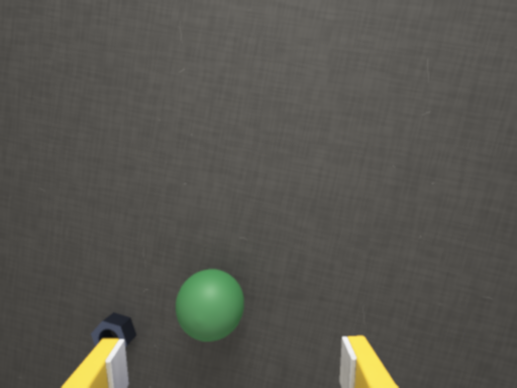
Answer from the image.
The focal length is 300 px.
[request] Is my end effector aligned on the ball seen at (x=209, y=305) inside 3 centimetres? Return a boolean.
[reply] False
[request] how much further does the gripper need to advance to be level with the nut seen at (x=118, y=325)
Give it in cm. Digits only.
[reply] 17.6
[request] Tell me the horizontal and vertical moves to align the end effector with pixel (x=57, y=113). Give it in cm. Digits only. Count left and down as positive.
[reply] 21.3, -12.7
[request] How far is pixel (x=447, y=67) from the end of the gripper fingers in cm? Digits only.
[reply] 30.1
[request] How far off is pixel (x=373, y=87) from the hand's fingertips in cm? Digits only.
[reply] 26.2
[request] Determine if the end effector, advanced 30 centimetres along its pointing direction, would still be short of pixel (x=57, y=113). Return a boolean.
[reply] False
